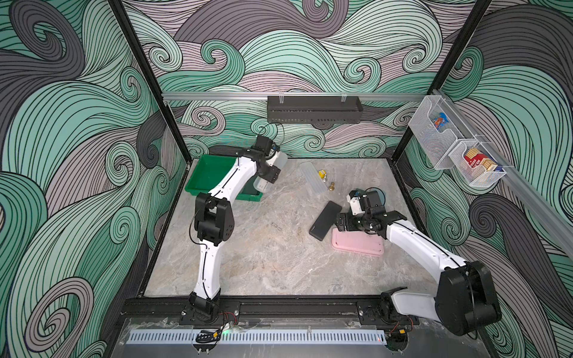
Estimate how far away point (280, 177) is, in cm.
116.3
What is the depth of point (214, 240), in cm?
58.2
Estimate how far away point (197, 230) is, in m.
0.593
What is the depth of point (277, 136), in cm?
117.7
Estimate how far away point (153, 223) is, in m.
0.944
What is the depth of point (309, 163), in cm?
120.1
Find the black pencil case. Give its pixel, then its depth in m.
(319, 230), 0.926 m
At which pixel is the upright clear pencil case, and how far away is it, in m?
(312, 176), 1.136 m
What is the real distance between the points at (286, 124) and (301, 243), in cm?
58.8
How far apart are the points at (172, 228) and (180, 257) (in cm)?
15.1
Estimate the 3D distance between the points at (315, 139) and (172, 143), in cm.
75.0
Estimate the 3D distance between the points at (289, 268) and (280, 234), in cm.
14.7
